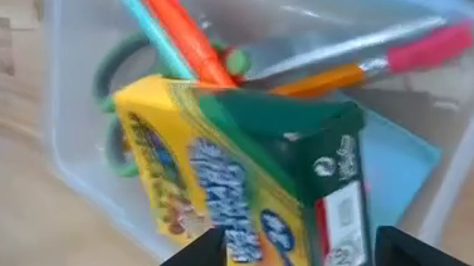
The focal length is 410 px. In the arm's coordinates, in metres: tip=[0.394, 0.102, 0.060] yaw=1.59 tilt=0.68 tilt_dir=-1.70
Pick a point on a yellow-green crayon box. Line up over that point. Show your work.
Yellow-green crayon box: pixel (260, 205)
Where the gripper would land: (326, 232)
Offset right in the picture: about -0.020 m
Offset up in the picture: about 0.005 m
Picture right, in the arm's axes = (cos(yaw), sin(yaw)) = (cos(1.59), sin(1.59)) = (-0.019, 1.000)
Picture up, in the arm's axes = (-sin(yaw), cos(yaw)) = (-1.000, -0.019)
Move = offset right * picture right + offset up * picture up = -0.020 * (-0.019, 1.000) + 0.005 * (-1.000, -0.019) = (-0.005, -0.020) m
Goal = tip + move = (0.394, 0.102) + (-0.005, -0.020) = (0.389, 0.082) m
Distance to move = sqrt((-0.005)^2 + (-0.020)^2) = 0.021 m
Lined up already (within 0.02 m)? 0.021 >= 0.02, so no
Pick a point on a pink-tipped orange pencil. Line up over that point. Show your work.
Pink-tipped orange pencil: pixel (386, 60)
Where the gripper would land: (326, 232)
Offset right in the picture: about -0.008 m (measured in the arm's xy plane; from this camera angle, the point appears right of the landing spot)
Offset up in the picture: about 0.048 m
Picture right, in the arm's axes = (cos(yaw), sin(yaw)) = (cos(1.59), sin(1.59)) = (-0.019, 1.000)
Picture up, in the arm's axes = (-sin(yaw), cos(yaw)) = (-1.000, -0.019)
Move = offset right * picture right + offset up * picture up = -0.008 * (-0.019, 1.000) + 0.048 * (-1.000, -0.019) = (-0.048, -0.009) m
Goal = tip + move = (0.394, 0.102) + (-0.048, -0.009) = (0.346, 0.093) m
Distance to move = sqrt((-0.048)^2 + (-0.009)^2) = 0.049 m
Lined up already (within 0.02 m)? 0.049 >= 0.02, so no
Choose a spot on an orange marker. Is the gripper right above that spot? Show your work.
Orange marker: pixel (179, 25)
Where the gripper would land: (326, 232)
Offset right in the picture: about -0.085 m
Offset up in the picture: about 0.062 m
Picture right, in the arm's axes = (cos(yaw), sin(yaw)) = (cos(1.59), sin(1.59)) = (-0.019, 1.000)
Picture up, in the arm's axes = (-sin(yaw), cos(yaw)) = (-1.000, -0.019)
Move = offset right * picture right + offset up * picture up = -0.085 * (-0.019, 1.000) + 0.062 * (-1.000, -0.019) = (-0.060, -0.086) m
Goal = tip + move = (0.394, 0.102) + (-0.060, -0.086) = (0.334, 0.016) m
Distance to move = sqrt((-0.060)^2 + (-0.086)^2) = 0.105 m
Lined up (within 0.02 m)? 0.105 >= 0.02, so no
